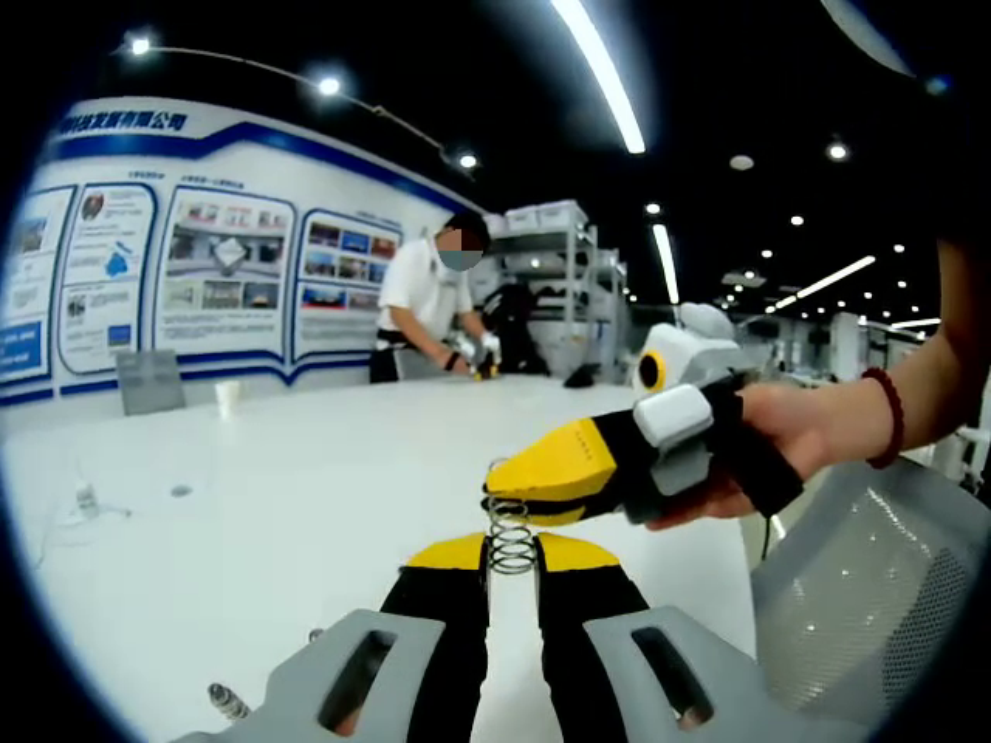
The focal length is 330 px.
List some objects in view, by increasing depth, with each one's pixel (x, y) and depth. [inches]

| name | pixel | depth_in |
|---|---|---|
| white paper cup | [228, 392] | 23.7 |
| white storage box | [556, 215] | 89.2 |
| black backpack | [507, 311] | 95.2 |
| white storage box | [525, 219] | 95.3 |
| metal storage shelf | [538, 240] | 95.9 |
| white storage box | [497, 225] | 100.3 |
| white storage box | [483, 279] | 108.0 |
| white storage box | [607, 259] | 129.4 |
| metal storage shelf | [604, 276] | 137.4 |

